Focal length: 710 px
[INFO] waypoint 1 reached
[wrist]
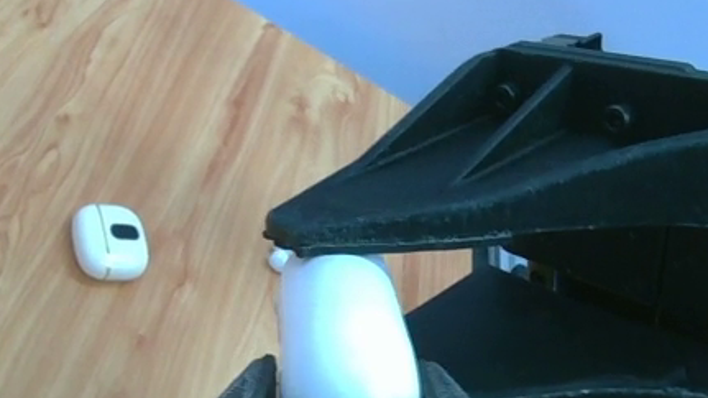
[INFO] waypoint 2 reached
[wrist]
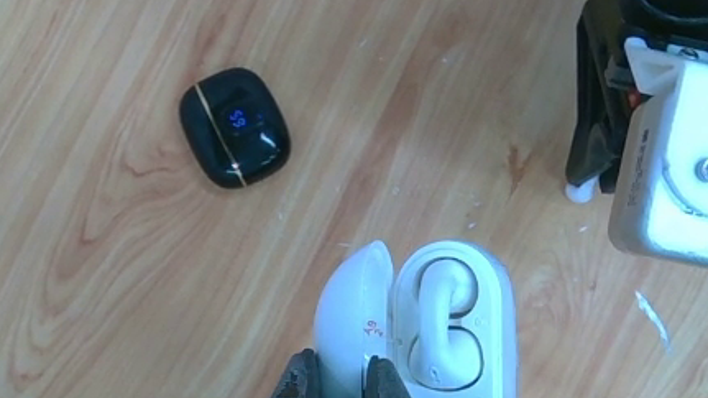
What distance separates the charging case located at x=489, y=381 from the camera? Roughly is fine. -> ~146 mm.
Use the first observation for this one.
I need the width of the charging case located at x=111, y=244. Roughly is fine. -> ~45 mm.
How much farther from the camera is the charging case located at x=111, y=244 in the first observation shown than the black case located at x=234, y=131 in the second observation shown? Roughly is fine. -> 123 mm.
